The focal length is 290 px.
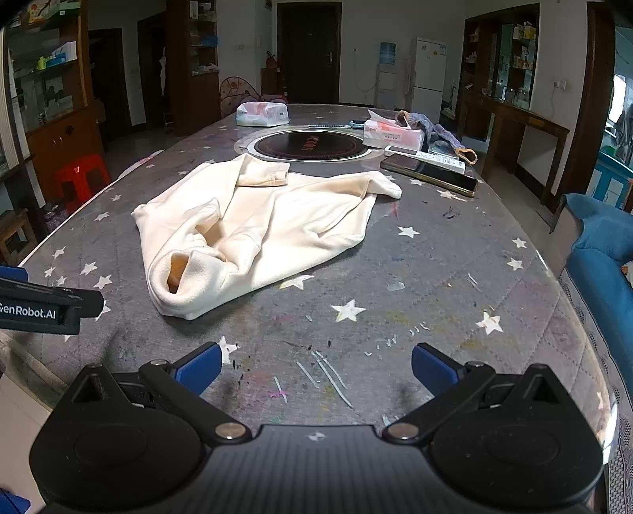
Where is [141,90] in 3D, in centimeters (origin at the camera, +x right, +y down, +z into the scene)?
(-279.7, -293.8, 340.3)

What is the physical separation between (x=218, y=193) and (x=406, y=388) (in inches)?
12.11

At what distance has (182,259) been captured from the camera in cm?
18.0

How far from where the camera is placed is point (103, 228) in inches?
12.46

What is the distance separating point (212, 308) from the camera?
0.220 metres

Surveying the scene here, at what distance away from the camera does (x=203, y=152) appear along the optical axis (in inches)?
21.28

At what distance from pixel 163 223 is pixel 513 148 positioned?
349.4 centimetres

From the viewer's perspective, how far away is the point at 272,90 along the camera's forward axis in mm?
3778

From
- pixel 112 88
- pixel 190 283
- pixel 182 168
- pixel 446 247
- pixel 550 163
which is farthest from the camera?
pixel 112 88

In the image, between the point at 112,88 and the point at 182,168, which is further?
the point at 112,88

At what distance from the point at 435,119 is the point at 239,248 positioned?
15.717ft

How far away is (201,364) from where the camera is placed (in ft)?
0.344

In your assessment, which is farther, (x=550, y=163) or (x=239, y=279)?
(x=550, y=163)

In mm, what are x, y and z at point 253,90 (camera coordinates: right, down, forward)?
(-889, -2609, 3519)

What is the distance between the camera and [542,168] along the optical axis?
2.028 metres

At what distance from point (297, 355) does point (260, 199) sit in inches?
8.82

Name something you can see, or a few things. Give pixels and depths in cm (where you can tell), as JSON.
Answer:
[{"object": "blue sofa", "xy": [601, 253]}, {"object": "tissue box", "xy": [392, 133], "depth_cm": 52.1}, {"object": "remote", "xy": [425, 156], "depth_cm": 49.0}]

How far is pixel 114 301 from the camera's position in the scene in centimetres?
22.0
